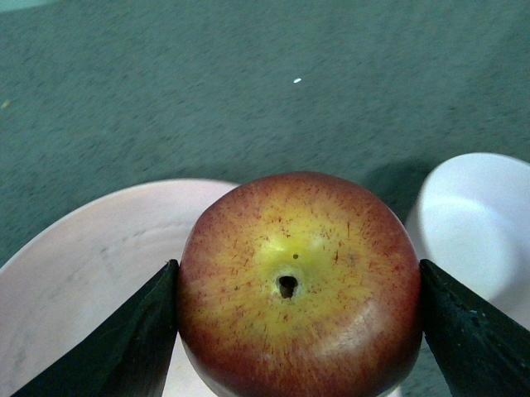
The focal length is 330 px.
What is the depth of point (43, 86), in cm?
27.4
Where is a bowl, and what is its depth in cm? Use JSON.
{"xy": [468, 221], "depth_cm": 24.2}
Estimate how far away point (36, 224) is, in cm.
21.5
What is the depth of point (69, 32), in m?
0.310
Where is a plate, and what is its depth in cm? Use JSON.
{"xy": [84, 266], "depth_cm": 19.6}
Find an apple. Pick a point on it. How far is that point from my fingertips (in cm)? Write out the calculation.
Where the fingertips would meet: pixel (293, 272), depth ≈ 10.2 cm
Apple: pixel (299, 284), depth ≈ 7.9 cm
Ahead = object depth - fingertip depth = 7.9 - 10.2 = -2.3 cm
Right of the fingertips ≈ -0.1 cm
Down from the fingertips ≈ -0.2 cm
Distance = sqrt(ahead^2 + right^2 + down^2) = sqrt((-2.3)^2 + (-0.1)^2 + (-0.2)^2) = 2.3 cm
